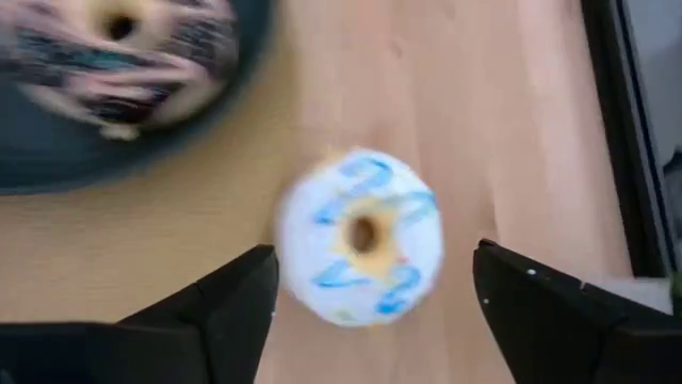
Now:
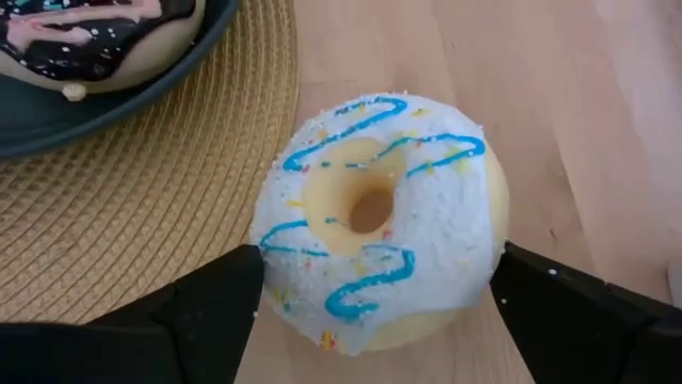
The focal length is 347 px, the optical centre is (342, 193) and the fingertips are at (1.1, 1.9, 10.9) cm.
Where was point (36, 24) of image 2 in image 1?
[99, 80]
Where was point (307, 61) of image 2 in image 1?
[304, 111]
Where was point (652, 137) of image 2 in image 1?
[558, 187]
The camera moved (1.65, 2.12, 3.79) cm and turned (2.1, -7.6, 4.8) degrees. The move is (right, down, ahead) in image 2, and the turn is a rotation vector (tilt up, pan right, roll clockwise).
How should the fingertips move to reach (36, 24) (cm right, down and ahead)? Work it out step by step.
In image 1: (99, 80)
Lens distortion: small
Corrected for the turn = (99, 80) rotated by (-2.1, 7.6, -4.8) degrees = (157, 119)
Shift in x = 157 - 36 = 121 px
Pixels from centre = 157 - 342 = -185 px
Depth = (focal length * move right - pixels from centre * move ahead) / shift = (347 * 1.65 - (-185) * 3.79) / 121 = (572.55 - (-701.15)) / 121 = 1273.7 / 121 = 10.5 cm
Right of the camera: about -9.4 cm
Down from the camera: about -5.2 cm
Offset = (right, down, depth) - fingertips = (-9.4, -5.2, 10.5) - (1.1, 1.9, 10.9) = (-10.5, -7.1, -0.4) cm
Would closing now pinch that exact spot? no
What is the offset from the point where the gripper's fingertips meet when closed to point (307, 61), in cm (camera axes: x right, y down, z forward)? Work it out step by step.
In image 1: (304, 111)
Lens distortion: small
Corrected for the turn = (304, 111) rotated by (-2.1, 7.6, -4.8) degrees = (344, 126)
Shift in y = 126 - 61 = 65 px
Pixels from centre = 126 - 193 = -67 px
Depth = (focal length * move down - pixels from centre * move ahead) / shift = (347 * 2.12 - (-67) * 3.79) / 65 = (735.64 - (-253.93)) / 65 = 989.57 / 65 = 15.2 cm
Right of the camera = (x - centre x) * depth / focal length = (307 - 342) * 15.2 / 347 = -1.5 cm
Down from the camera = (y - centre y) * depth / focal length = (61 - 193) * 15.2 / 347 = -5.8 cm
Offset = (right, down, depth) - fingertips = (-1.5, -5.8, 15.2) - (1.1, 1.9, 10.9) = (-2.6, -7.7, 4.3) cm
Would closing now pinch that exact spot? no
